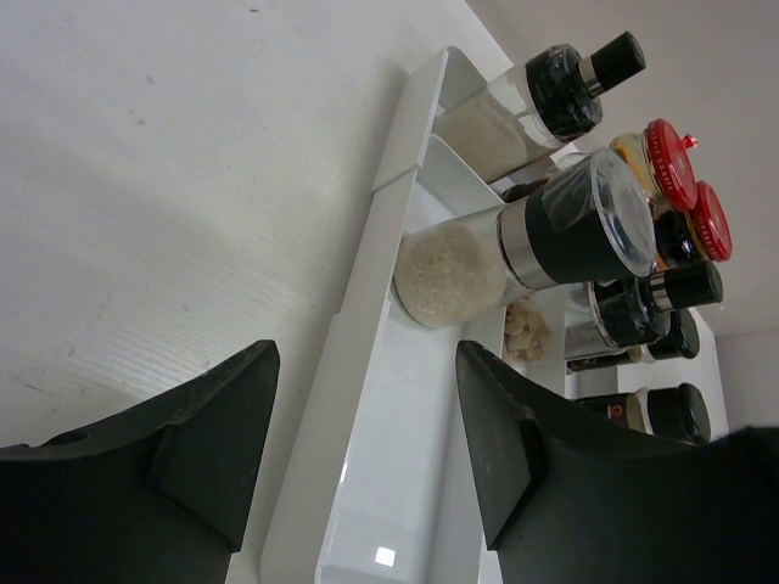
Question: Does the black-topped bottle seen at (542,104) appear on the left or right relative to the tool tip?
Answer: right

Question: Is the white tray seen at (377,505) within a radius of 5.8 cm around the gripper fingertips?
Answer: no

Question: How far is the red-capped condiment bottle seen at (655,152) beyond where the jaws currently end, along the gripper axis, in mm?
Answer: 183 mm

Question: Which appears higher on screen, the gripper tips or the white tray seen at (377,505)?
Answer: the gripper tips

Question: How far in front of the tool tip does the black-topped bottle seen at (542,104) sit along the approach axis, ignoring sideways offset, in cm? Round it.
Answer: 19 cm

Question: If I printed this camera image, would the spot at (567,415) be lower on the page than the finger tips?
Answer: yes

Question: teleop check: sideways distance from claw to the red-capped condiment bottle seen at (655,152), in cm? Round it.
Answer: right: 18 cm

